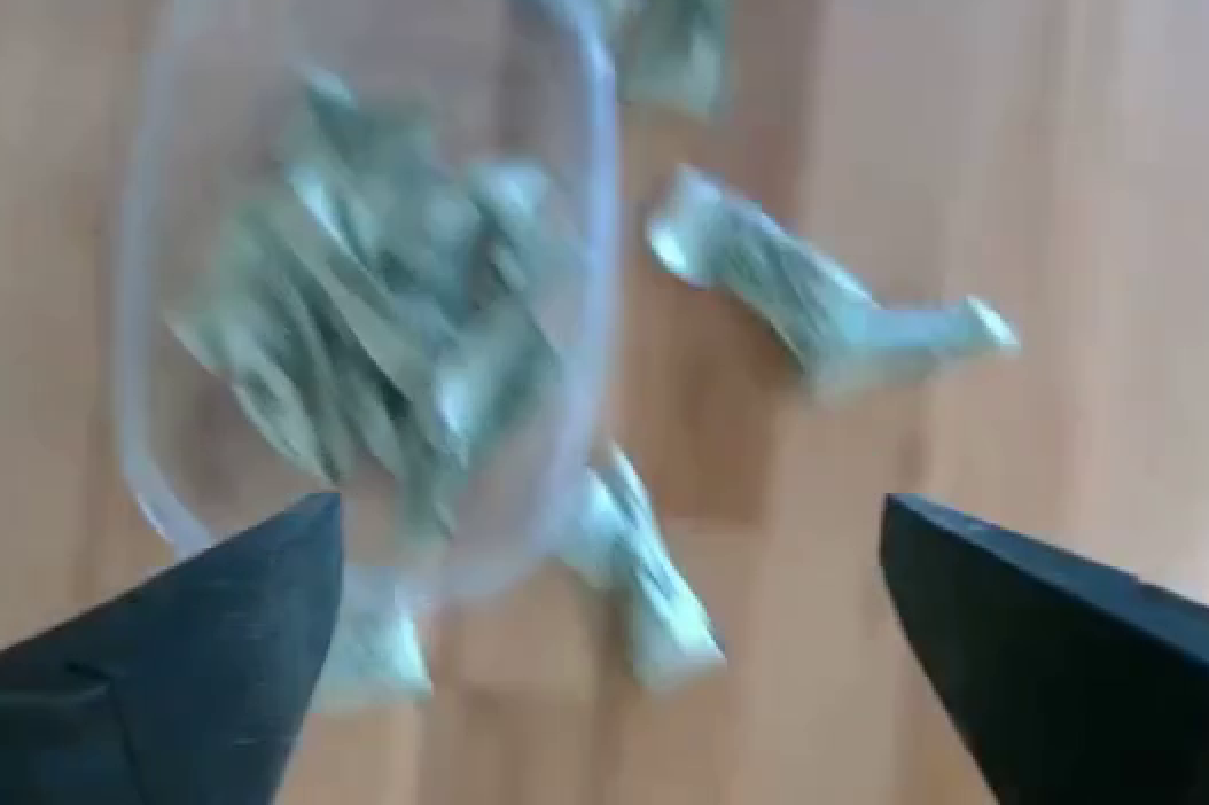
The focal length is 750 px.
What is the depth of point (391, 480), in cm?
19.7
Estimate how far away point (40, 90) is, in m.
0.19
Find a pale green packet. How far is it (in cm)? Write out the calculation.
Pixel: (866, 345)
Opposite edges: (647, 233), (941, 368)
Size in pixels = √((941 - 647)² + (368 - 233)²) = 324 px
True size ≈ 9.2 cm
Distance from the camera = focal length × true size / size in pixels = 750 × 9.2 / 324 = 21.3 cm
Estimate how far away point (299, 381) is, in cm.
19.1
